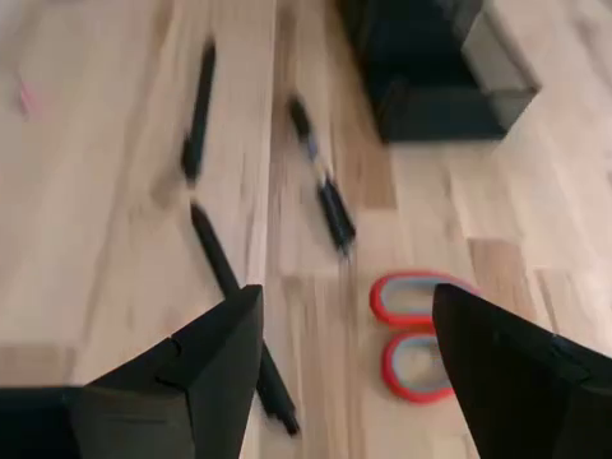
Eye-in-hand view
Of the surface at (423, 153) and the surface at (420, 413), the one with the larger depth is the surface at (423, 153).
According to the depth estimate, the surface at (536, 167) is 0.311 metres from the camera.
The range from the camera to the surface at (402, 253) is 0.259 metres.
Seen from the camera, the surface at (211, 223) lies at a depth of 0.252 metres.
